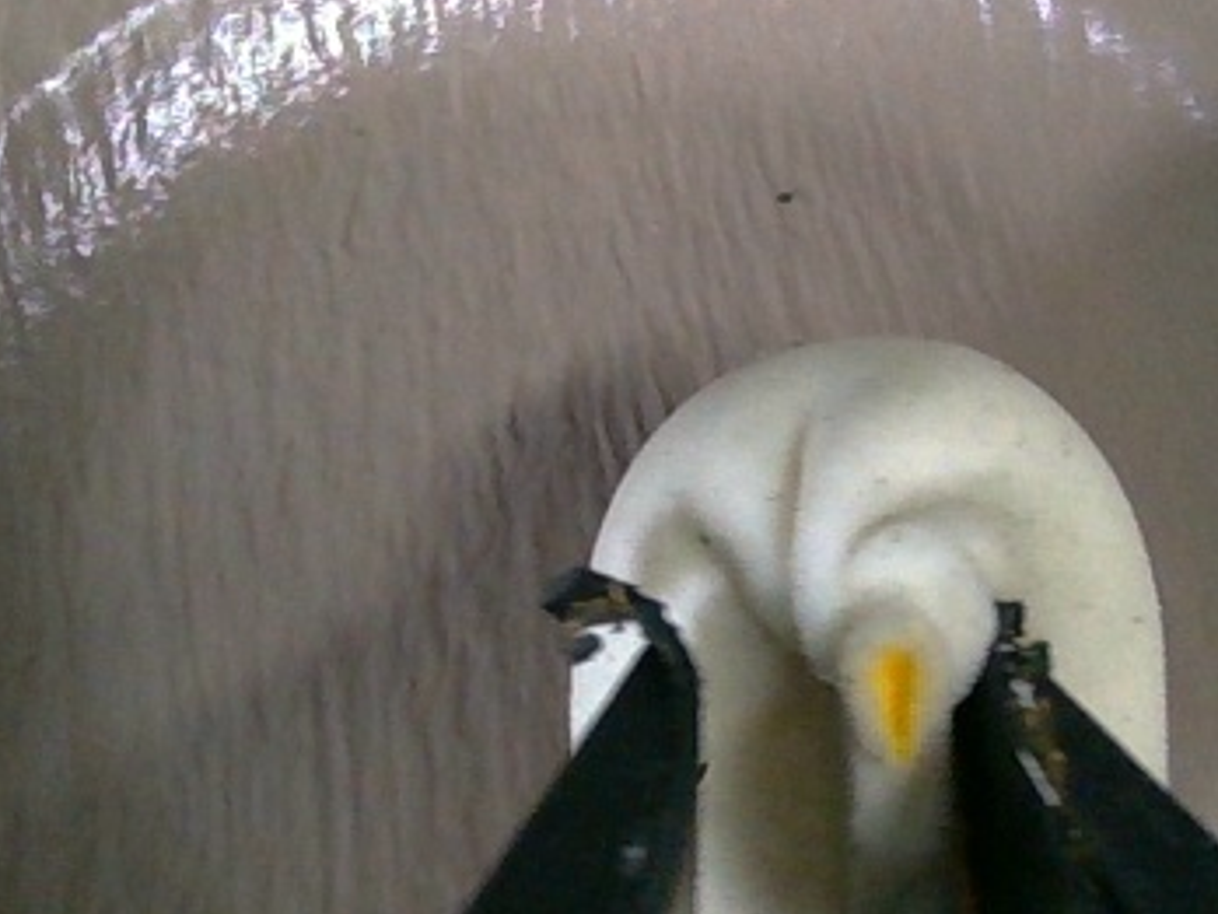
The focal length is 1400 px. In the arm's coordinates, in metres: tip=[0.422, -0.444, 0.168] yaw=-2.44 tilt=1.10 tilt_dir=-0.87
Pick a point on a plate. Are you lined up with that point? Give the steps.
Plate: pixel (152, 257)
Going straight down, the gripper lands at: (806, 675)
Error right in the image ~ -0.066 m
Error up in the image ~ 0.056 m
Image right, in the arm's axes = (cos(yaw), sin(yaw)) = (cos(-2.44), sin(-2.44)) = (-0.764, -0.645)
Image up, in the arm's axes = (-sin(yaw), cos(yaw)) = (0.645, -0.764)
Move = error right * image right + error up * image up = -0.066 * (-0.764, -0.645) + 0.056 * (0.645, -0.764) = (0.087, 0.000) m
New position = tip + move = (0.422, -0.444) + (0.087, 0.000) = (0.509, -0.444) m
Length of the move = sqrt(0.087**2 + 0.000**2) = 0.087 m
Lined up (within 0.02 m)? 0.087 >= 0.02, so no
